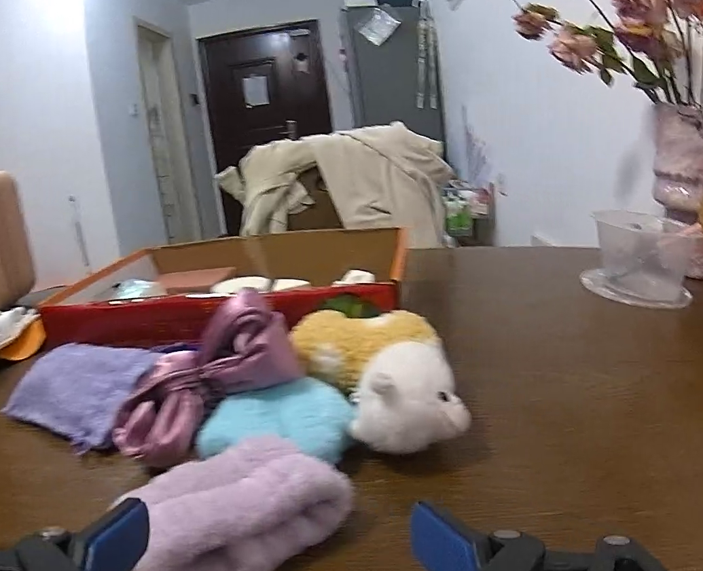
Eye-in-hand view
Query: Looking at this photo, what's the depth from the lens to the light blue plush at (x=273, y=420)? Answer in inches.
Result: 11 in
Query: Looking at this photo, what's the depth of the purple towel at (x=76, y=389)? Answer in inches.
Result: 13 in
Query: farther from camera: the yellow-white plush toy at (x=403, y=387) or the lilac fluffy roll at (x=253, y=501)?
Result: the yellow-white plush toy
